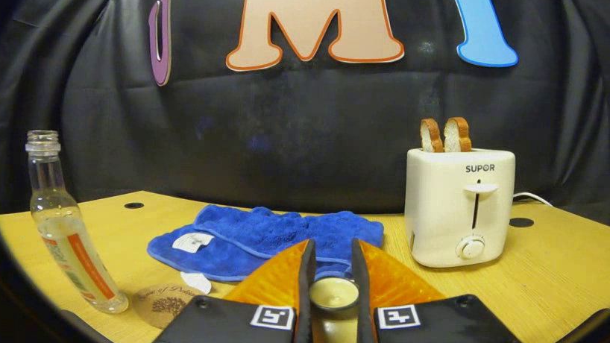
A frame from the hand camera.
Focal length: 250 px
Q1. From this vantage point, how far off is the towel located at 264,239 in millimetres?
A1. Approximately 338 millimetres.

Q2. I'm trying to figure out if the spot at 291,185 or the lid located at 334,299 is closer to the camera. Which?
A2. The lid located at 334,299 is closer.

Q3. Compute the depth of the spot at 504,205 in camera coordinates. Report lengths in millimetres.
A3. Looks like 207 millimetres.

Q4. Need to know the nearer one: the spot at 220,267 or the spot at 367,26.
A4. The spot at 220,267 is the nearer one.

